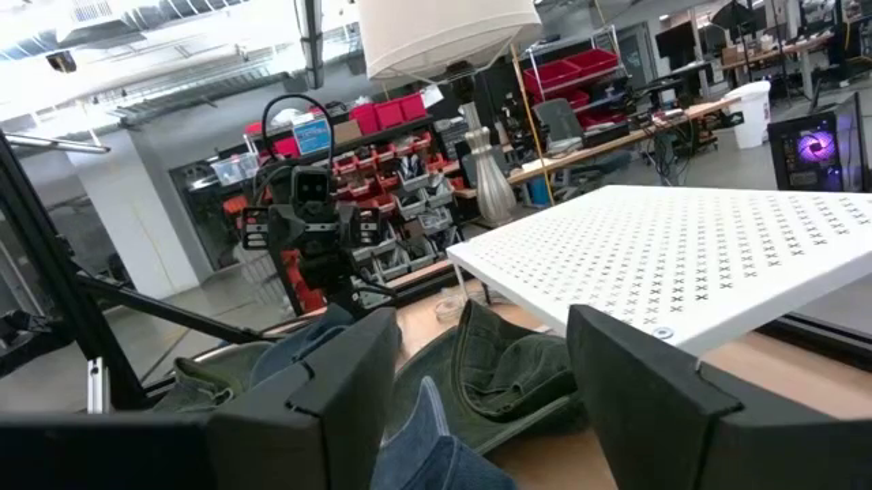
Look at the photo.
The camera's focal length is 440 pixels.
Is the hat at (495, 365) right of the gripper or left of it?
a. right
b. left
a
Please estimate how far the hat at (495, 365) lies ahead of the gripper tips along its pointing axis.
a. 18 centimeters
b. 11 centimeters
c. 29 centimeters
c
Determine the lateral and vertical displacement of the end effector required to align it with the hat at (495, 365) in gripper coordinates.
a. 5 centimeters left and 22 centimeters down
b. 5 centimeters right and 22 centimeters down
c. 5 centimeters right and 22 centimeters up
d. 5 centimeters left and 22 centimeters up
b
